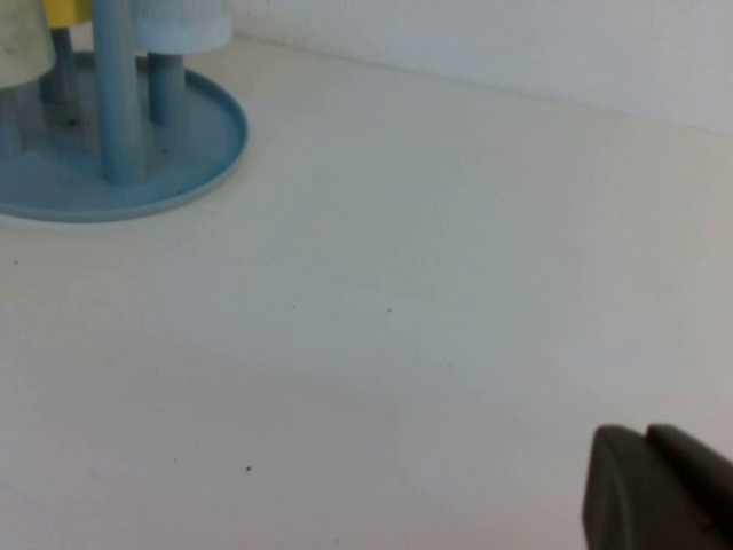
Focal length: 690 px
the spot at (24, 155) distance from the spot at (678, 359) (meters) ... 0.378
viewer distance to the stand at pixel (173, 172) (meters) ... 0.410
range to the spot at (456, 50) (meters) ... 0.561
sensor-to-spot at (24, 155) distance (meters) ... 0.401
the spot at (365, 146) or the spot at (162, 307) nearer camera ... spot at (162, 307)
